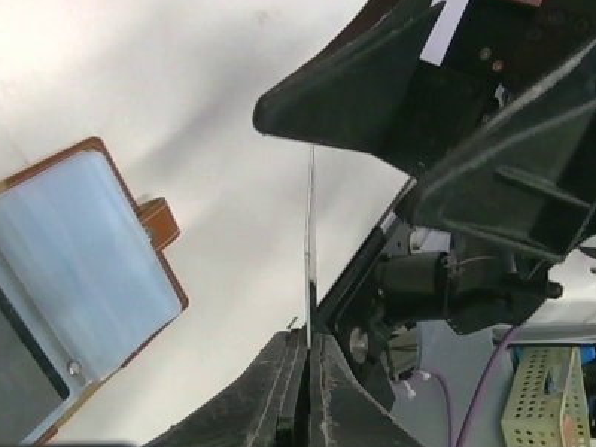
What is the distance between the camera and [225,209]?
1.248ft

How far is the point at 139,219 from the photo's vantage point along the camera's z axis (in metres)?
0.30

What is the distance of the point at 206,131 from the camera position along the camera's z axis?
1.231 feet

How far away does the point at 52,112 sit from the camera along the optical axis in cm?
28.7

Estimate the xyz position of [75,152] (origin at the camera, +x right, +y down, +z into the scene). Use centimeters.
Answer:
(-10.8, -3.4, 29.1)

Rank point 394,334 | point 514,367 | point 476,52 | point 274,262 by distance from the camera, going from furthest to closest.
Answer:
point 514,367, point 394,334, point 274,262, point 476,52

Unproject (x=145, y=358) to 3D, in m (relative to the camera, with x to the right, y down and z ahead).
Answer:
(-0.081, 0.072, 0.308)

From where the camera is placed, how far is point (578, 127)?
0.21 meters

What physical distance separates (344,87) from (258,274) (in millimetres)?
183

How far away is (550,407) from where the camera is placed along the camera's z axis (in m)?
0.75

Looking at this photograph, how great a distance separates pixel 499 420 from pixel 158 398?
0.61m

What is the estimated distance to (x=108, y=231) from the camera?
289mm

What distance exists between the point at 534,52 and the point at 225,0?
9.51 inches

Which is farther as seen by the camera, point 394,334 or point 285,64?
point 394,334

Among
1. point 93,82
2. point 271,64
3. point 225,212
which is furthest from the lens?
point 271,64

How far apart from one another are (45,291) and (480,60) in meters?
0.22

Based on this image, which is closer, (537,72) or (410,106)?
(537,72)

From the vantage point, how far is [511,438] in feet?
2.48

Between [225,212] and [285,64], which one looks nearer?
[225,212]

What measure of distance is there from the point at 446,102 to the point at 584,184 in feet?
0.25

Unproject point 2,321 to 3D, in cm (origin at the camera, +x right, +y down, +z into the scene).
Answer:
(-12.2, 4.0, 24.2)

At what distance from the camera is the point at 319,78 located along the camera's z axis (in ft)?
0.78

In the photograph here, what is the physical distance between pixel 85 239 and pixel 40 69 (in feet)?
0.27
